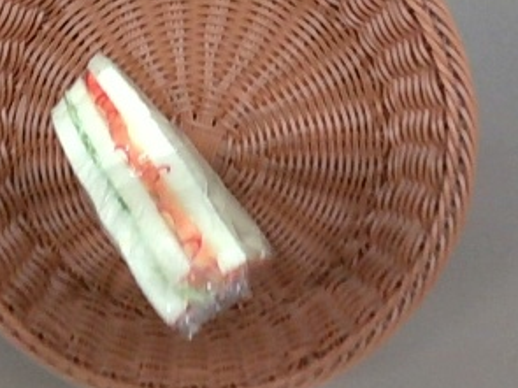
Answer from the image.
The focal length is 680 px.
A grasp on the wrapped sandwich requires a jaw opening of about 5.7 cm.
